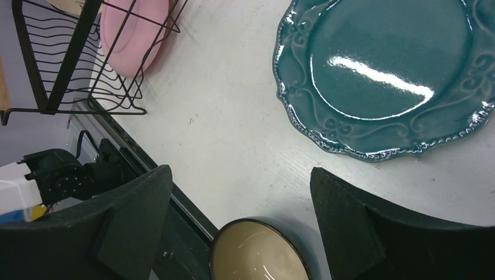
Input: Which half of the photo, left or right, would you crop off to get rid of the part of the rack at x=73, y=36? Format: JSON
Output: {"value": "left"}
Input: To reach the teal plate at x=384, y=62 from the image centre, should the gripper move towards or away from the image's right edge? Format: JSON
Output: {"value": "towards"}
